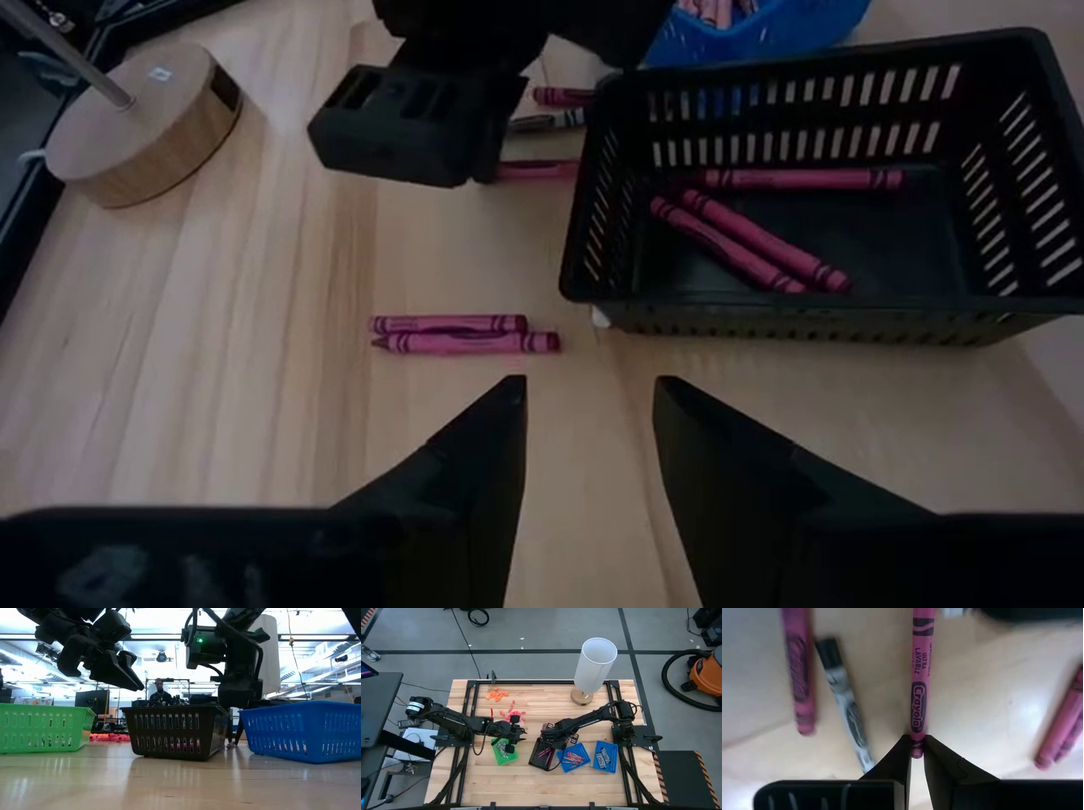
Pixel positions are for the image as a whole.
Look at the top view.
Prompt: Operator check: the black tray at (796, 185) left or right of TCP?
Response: right

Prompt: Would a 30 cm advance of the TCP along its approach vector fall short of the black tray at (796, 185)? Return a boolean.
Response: false

